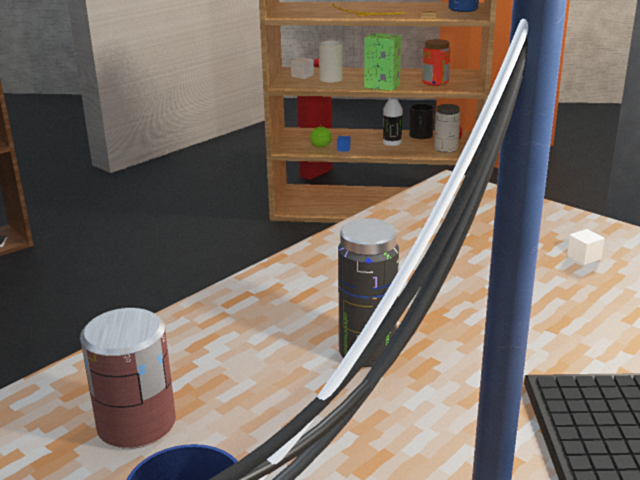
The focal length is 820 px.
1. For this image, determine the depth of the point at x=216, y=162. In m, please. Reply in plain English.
The range from the camera to the point at x=216, y=162 is 3.158 meters.
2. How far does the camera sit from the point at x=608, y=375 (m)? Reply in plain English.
The distance between the lens and the point at x=608, y=375 is 0.815 meters.
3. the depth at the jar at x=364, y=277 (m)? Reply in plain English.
The distance from the camera to the jar at x=364, y=277 comes out to 0.804 meters.
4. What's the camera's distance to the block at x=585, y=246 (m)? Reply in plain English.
The distance from the camera to the block at x=585, y=246 comes out to 1.037 meters.
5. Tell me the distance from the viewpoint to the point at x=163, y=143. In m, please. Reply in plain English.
The z-distance from the camera to the point at x=163, y=143 is 3.213 meters.
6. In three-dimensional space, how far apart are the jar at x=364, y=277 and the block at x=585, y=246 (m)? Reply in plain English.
Taking depth into account, the jar at x=364, y=277 and the block at x=585, y=246 are 0.374 meters apart.
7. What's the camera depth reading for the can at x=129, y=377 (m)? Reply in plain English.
The distance from the camera to the can at x=129, y=377 comes out to 0.713 meters.
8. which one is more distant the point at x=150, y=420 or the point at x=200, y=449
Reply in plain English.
For the point at x=150, y=420 versus the point at x=200, y=449, the deeper object is the point at x=150, y=420.
